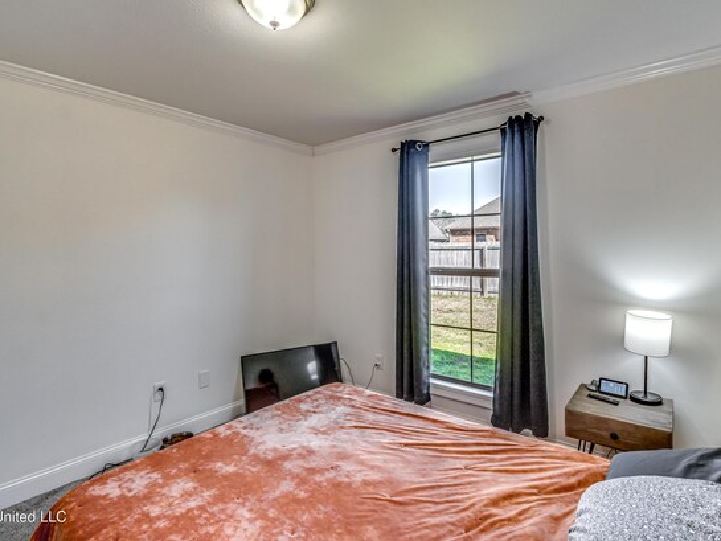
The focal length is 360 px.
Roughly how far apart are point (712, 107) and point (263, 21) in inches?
90.7

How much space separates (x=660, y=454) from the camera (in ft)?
3.74

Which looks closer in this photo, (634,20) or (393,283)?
(634,20)

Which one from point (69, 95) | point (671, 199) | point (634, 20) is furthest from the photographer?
point (69, 95)

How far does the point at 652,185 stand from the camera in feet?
6.49

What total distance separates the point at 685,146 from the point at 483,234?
127 cm

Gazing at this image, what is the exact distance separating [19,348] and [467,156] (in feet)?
10.3

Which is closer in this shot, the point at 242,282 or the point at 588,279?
the point at 588,279

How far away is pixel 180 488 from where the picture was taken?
4.37ft

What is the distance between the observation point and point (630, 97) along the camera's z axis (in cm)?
203

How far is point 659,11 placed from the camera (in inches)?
59.4

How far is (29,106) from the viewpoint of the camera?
2202mm

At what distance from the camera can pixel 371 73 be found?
213cm

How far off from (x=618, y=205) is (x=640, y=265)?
377 mm

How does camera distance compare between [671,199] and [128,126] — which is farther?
[128,126]

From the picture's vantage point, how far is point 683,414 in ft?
6.27

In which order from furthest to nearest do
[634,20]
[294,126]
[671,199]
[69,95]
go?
1. [294,126]
2. [69,95]
3. [671,199]
4. [634,20]

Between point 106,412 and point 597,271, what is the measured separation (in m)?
3.31

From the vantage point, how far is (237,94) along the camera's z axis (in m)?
2.45

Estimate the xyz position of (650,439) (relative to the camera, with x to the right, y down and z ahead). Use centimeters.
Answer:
(138, 80, 164)

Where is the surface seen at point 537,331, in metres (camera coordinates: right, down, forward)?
(1.17, 0.40, 2.30)

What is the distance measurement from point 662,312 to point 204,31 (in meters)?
2.82

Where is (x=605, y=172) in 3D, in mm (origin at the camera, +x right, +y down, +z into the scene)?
(1507, -602, 2133)
